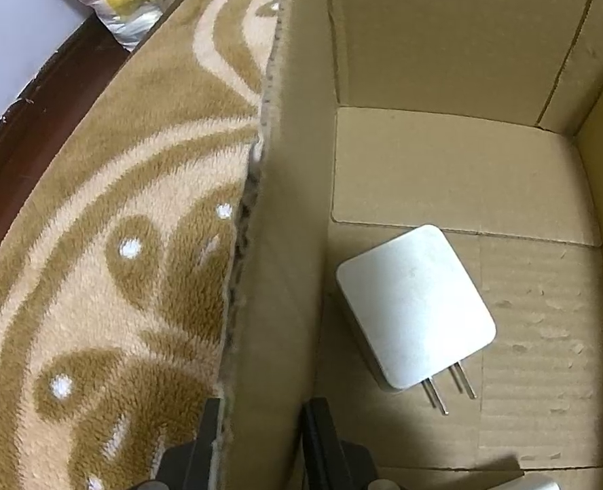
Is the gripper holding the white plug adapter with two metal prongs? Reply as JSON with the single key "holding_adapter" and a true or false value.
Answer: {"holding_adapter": false}
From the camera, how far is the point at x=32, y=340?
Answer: 0.180 metres
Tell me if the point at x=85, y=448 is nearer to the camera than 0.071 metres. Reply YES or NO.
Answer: NO
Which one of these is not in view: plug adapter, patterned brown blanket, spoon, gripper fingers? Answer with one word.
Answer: spoon
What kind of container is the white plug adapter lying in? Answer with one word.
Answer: box
